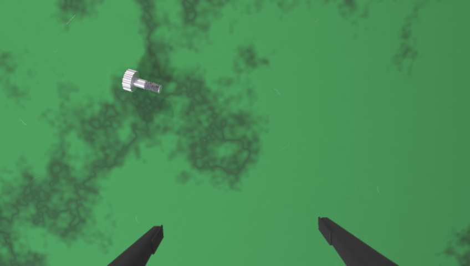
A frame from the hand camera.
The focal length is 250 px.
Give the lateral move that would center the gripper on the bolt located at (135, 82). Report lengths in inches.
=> 3.6 to the left
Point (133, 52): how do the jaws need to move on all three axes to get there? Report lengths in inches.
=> 3.8 to the left, 4.5 up and 4.3 forward
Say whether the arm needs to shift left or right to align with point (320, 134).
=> right
